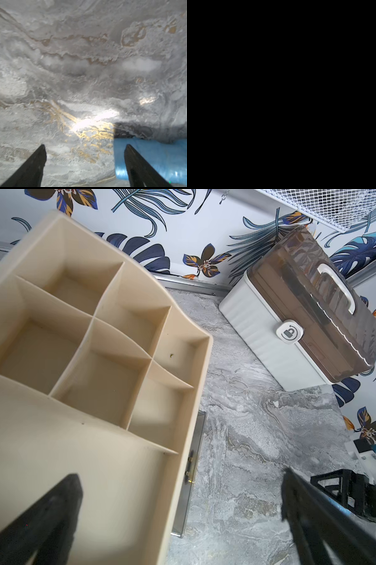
Prompt: Work out how far the gripper fingertips are from the blue roll at (184,162). [cm]
Response: approx 8.5cm

